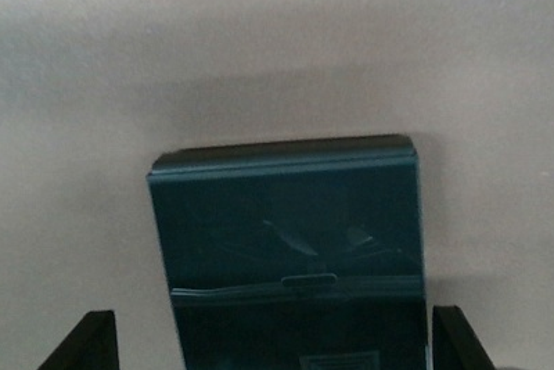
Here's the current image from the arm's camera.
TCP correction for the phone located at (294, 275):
0.6 centimeters to the right, 2.2 centimeters up.
